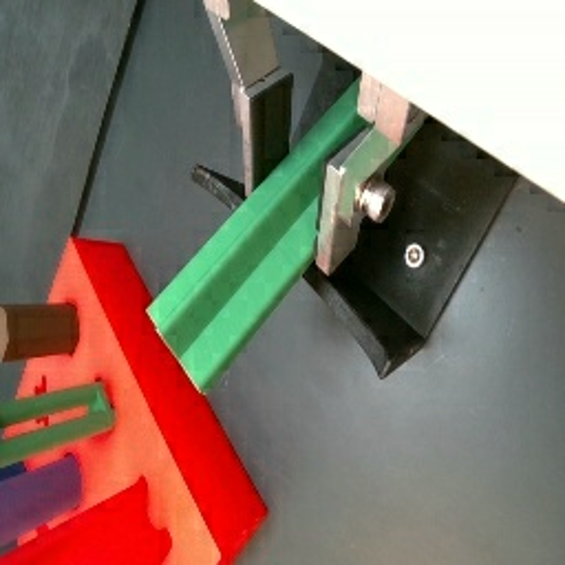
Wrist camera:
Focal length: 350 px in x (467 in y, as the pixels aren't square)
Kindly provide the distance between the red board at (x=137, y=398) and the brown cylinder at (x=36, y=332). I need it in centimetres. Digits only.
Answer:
9.0
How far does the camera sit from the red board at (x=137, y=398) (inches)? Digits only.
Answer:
9.4
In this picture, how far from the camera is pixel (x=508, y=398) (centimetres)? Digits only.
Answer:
16.6
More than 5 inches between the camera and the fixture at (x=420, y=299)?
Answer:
yes
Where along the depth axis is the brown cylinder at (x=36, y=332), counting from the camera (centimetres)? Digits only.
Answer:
25.5
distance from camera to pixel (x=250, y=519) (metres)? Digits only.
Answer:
0.226
